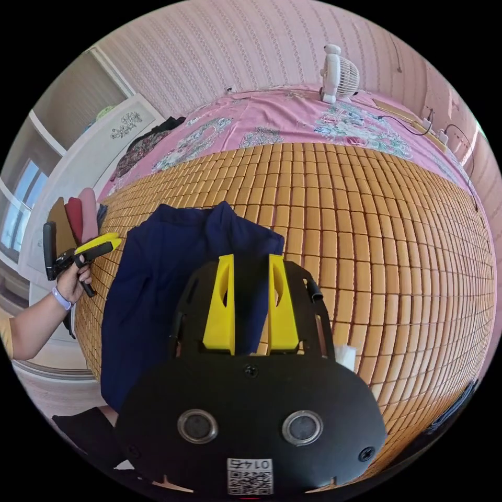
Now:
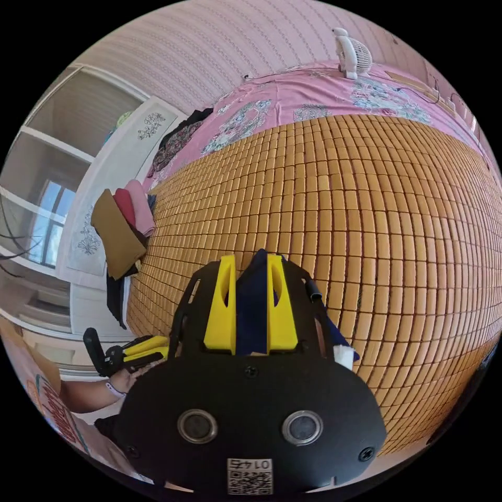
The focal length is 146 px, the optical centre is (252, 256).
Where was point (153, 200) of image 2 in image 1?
[104, 210]
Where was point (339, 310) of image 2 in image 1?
hidden
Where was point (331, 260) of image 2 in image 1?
hidden
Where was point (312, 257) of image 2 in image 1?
hidden
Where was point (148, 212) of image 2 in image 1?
[94, 225]
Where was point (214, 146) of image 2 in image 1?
[163, 164]
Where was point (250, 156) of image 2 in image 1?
[181, 185]
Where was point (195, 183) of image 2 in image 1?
[135, 205]
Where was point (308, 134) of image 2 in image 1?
[243, 164]
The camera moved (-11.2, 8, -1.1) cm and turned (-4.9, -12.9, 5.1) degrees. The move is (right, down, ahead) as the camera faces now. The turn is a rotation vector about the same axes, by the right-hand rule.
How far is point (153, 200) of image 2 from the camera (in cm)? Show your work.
In image 1: (104, 210)
Lens distortion: too large to triangulate
Estimated depth ≈ 61.0 cm
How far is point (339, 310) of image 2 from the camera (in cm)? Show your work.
In image 1: hidden, so can't triangulate
Estimated depth ≈ 17.4 cm
